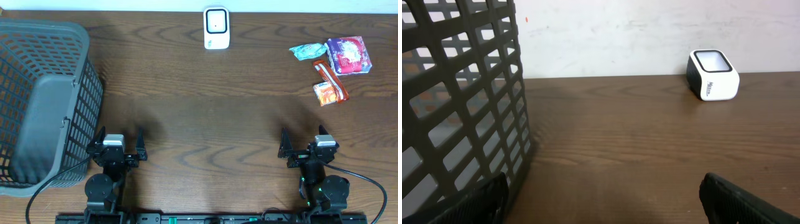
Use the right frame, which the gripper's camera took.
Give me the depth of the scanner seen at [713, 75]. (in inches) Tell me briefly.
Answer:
From the viewpoint of this photo, the scanner seen at [713, 75] is 17.3in away.
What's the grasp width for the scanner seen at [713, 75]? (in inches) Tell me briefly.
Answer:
To grasp the scanner seen at [713, 75], the gripper must open about 4.6in.
